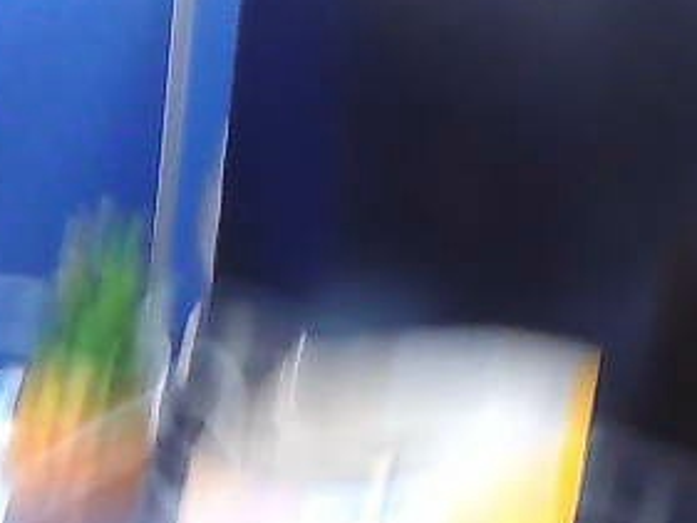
(1) Find the distance between the spot at (x=85, y=164) and the camera. Reply in plain English.
Solution: 101.8 cm or so.
(2) Find the distance between the spot at (x=599, y=333) and the camera. Reply in plain English.
Solution: 65.0 cm or so.
(3) Find the distance between the spot at (x=584, y=164) and the camera. Reply in plain English.
Solution: 63.3 cm or so.
(4) Find the distance between the spot at (x=140, y=73) and the camera. Reply in plain English.
Solution: 103.4 cm or so.
(5) Find the distance between the spot at (x=239, y=256) and the camera. Reply in plain English.
Solution: 81.9 cm or so.
(6) Find the distance between the spot at (x=150, y=494) and the camera. Reply in plain English.
Solution: 85.5 cm or so.
